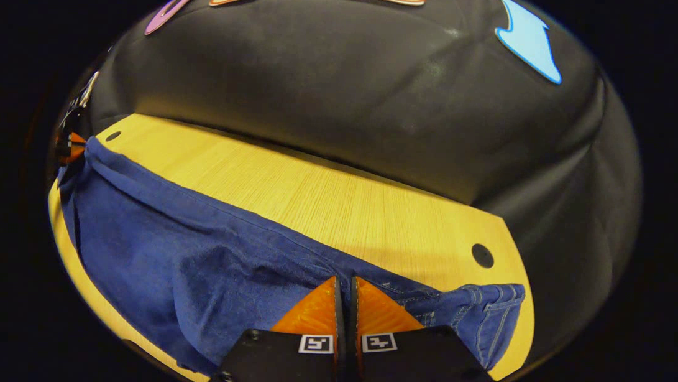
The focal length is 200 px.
[request] Looking at this photo, is the spot at pixel (507, 198) or the spot at pixel (327, 209) farther from where the picture was taken? Tell me briefly.
[reply] The farther one is the spot at pixel (507, 198).
[request] Looking at this photo, is the spot at pixel (394, 165) or the spot at pixel (326, 208) farther from where the picture was taken? Tell me briefly.
[reply] The farther one is the spot at pixel (394, 165).
[request] Looking at this photo, is the spot at pixel (327, 145) or the spot at pixel (363, 231) farther from where the picture was taken? Tell me briefly.
[reply] The farther one is the spot at pixel (327, 145).
[request] Could you estimate how far the spot at pixel (436, 78) is from the camera? Use mm. No need to be exact. Tell me briefly.
[reply] 247 mm from the camera.
